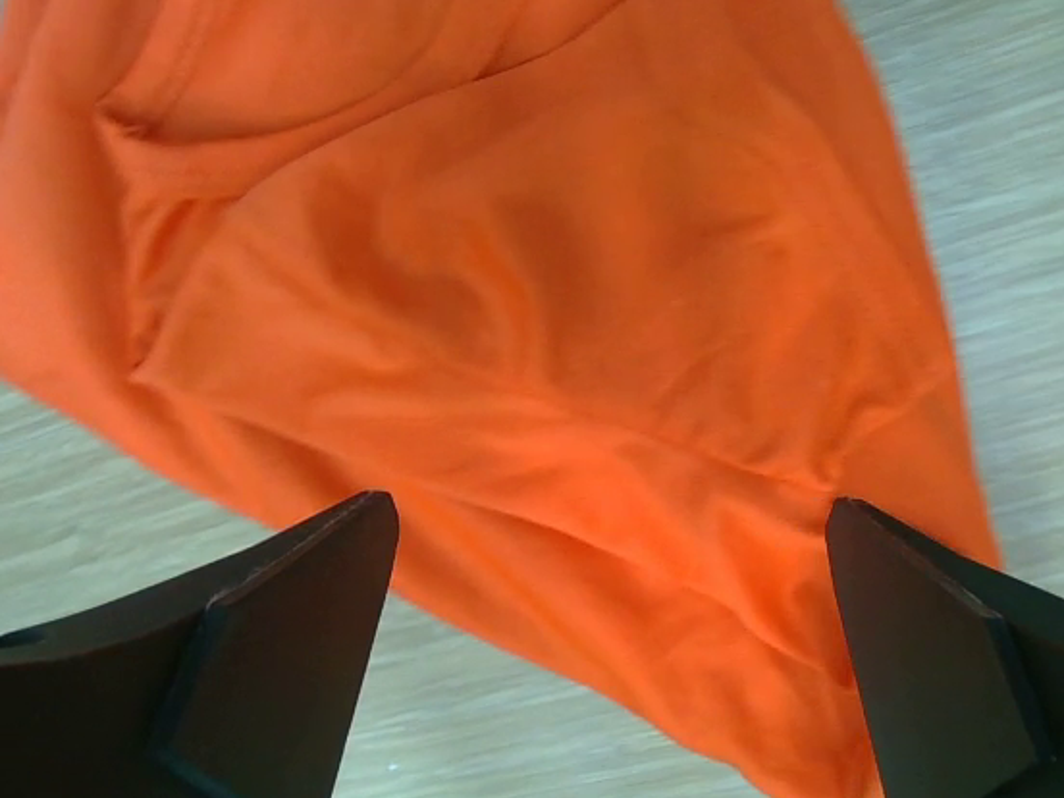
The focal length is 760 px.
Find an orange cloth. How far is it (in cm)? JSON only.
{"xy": [536, 249], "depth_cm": 20.2}
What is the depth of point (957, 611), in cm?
9.3
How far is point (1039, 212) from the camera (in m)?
0.205
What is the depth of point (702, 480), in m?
0.216
